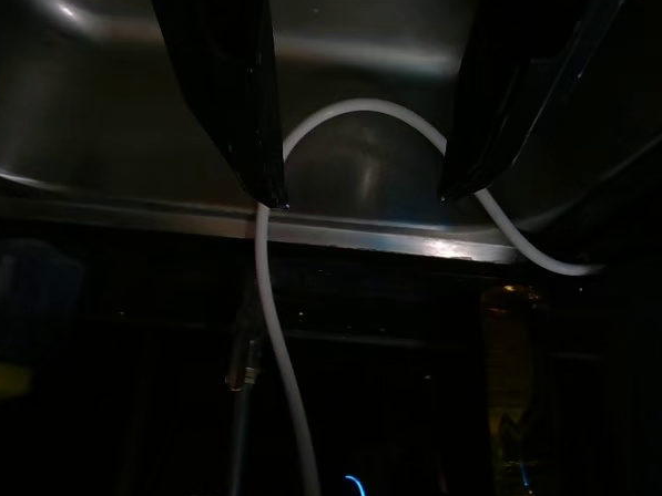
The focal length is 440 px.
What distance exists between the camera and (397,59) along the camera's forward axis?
0.445 meters

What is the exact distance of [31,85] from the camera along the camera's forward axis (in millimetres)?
384

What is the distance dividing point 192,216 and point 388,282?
0.212 metres

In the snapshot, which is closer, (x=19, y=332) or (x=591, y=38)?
(x=591, y=38)

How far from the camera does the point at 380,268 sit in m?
0.436

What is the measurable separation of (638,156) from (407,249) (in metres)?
0.194

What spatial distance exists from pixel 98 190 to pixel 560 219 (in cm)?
40.2

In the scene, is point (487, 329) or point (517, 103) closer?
point (517, 103)

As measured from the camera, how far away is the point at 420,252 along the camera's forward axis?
0.420 m

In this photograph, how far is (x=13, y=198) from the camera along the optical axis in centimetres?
38.8

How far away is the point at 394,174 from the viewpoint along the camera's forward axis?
425 mm

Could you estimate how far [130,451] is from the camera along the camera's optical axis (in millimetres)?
422

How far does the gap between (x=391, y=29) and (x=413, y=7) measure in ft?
0.091

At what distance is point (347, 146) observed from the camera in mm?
431

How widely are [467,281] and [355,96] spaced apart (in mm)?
220

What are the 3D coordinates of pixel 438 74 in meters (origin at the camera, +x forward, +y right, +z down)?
(0.448, 0.109, -0.176)

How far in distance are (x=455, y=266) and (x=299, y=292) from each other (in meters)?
0.167

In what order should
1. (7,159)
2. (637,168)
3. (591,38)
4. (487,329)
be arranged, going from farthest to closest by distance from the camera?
(487,329) → (7,159) → (637,168) → (591,38)

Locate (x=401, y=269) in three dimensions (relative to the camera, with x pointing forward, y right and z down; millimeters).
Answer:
(436, 70, 22)

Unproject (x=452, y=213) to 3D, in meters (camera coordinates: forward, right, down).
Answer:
(0.411, 0.114, -0.032)

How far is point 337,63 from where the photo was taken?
0.447 m

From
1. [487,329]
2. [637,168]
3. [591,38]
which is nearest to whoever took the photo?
[591,38]
